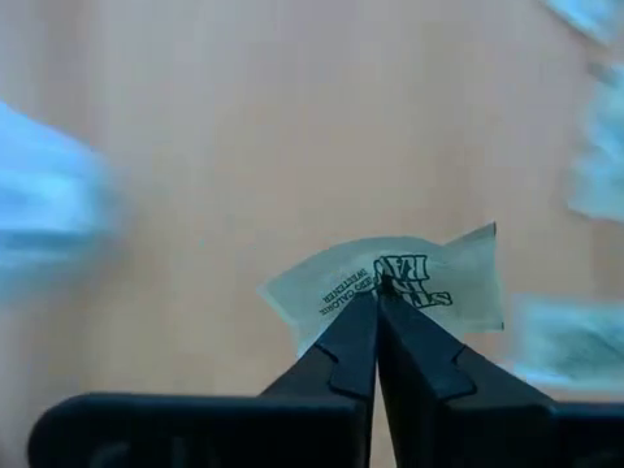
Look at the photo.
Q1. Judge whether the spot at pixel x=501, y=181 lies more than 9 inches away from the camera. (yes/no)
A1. no

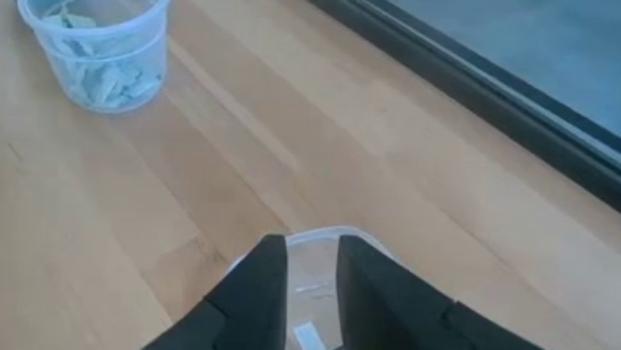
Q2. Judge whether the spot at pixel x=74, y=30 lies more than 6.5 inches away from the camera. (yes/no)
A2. yes

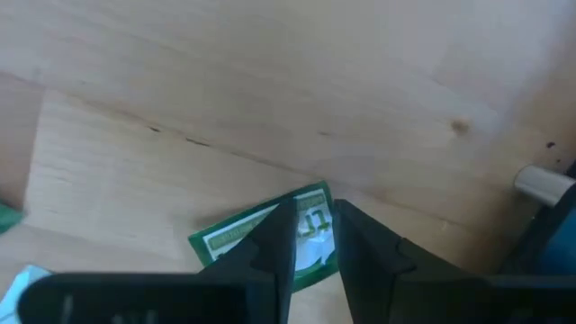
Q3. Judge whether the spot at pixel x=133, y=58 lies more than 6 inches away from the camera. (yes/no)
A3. no

